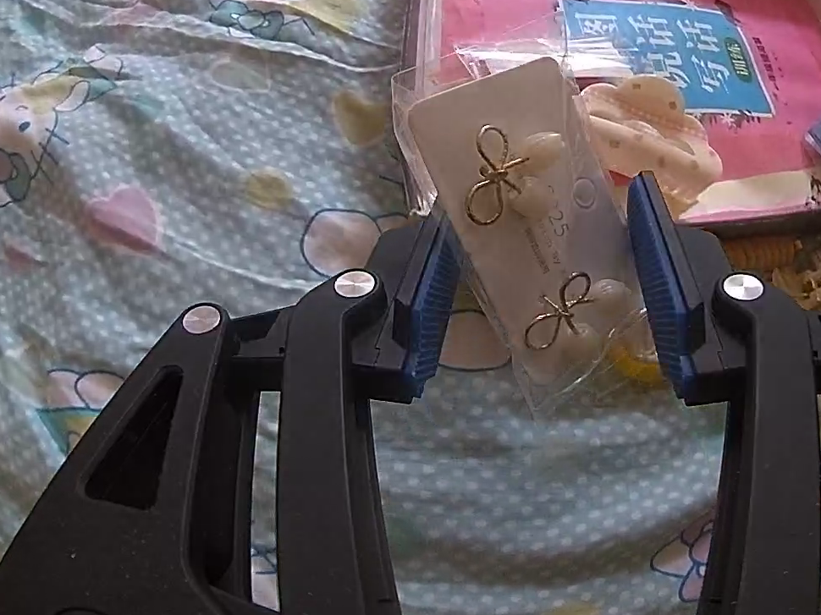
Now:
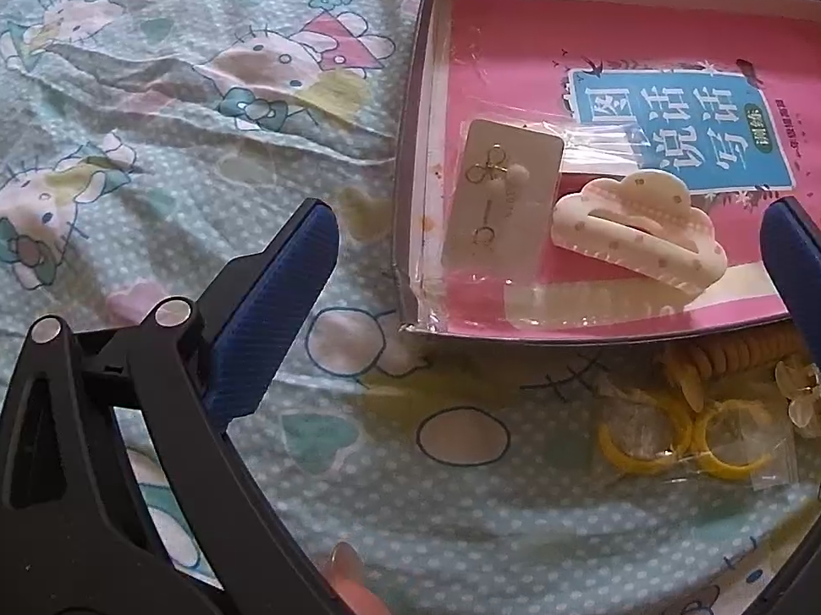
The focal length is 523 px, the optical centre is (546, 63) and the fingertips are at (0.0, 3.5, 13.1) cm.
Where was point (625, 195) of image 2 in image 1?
[622, 99]
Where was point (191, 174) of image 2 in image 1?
[181, 80]
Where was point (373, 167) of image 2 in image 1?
[370, 73]
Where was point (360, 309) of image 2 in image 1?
[357, 210]
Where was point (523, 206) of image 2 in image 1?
[519, 115]
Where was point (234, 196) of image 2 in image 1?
[226, 100]
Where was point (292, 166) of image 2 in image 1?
[287, 71]
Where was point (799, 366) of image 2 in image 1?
[793, 274]
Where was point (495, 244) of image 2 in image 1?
[493, 149]
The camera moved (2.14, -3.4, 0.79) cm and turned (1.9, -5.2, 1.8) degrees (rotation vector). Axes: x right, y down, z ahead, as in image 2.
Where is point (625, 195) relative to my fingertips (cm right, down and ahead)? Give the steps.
Same point in image 1: (622, 99)
Lens distortion: small
Corrected for the turn = (622, 99) rotated by (-1.9, 5.2, -1.8) degrees = (673, 114)
Disparity in y = 114 - 195 = -81 px
Pixels from centre = 114 - 63 = 51 px
Depth = (focal length * move down - pixels from centre * move ahead) / disparity = (523 * (-3.4) - 51 * 0.79) / (-81) = (-1778.2 - 40.29) / (-81) = -1818.49 / (-81) = 22.5 cm
Right of the camera ~ 3.5 cm
Down from the camera ~ 5.9 cm
From the fingertips = (right, down, depth) - fingertips = (3.5, 5.9, 22.5) - (0.0, 3.5, 13.1) = (3.5, 2.4, 9.4) cm
Would the fingertips close on that exact spot? no
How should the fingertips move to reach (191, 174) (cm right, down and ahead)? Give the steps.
Same point in image 1: (181, 80)
Lens distortion: too large to triangulate
Estimated depth ~ 20.5 cm
Right of the camera ~ -17.1 cm
Down from the camera ~ 5.3 cm
From the fingertips = (right, down, depth) - fingertips = (-17.1, 5.3, 20.5) - (0.0, 3.5, 13.1) = (-17.1, 1.8, 7.4) cm
Would the fingertips close on that exact spot? no
